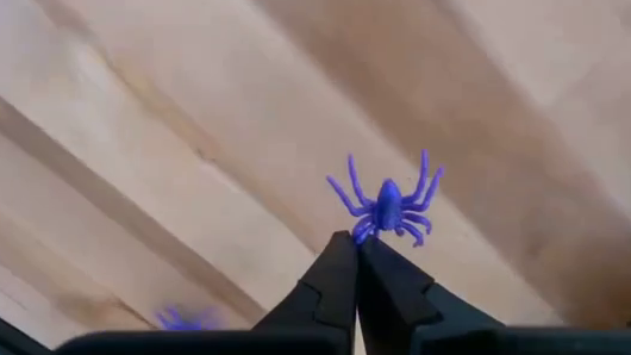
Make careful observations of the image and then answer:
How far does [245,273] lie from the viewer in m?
0.162

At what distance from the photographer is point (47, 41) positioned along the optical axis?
0.132 meters

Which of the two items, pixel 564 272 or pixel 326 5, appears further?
pixel 564 272

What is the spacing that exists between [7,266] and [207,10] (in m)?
0.142

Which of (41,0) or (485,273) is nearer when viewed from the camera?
(41,0)

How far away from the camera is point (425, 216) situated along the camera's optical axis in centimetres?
14.8

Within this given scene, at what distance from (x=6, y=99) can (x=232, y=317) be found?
0.121 metres

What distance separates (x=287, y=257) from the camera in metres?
0.159

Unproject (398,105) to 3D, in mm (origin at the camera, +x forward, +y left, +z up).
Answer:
(133, -29, 25)

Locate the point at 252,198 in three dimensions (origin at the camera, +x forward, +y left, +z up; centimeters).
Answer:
(14.9, 2.4, -0.8)

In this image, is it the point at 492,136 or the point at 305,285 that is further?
the point at 492,136

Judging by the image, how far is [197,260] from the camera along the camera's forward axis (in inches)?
6.36

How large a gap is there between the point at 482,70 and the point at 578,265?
0.294 feet

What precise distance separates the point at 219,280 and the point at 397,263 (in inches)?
4.06

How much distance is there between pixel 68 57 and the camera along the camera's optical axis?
0.134 metres

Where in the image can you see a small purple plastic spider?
(387, 203)

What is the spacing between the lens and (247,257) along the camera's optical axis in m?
0.160

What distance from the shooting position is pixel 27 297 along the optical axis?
0.174 meters
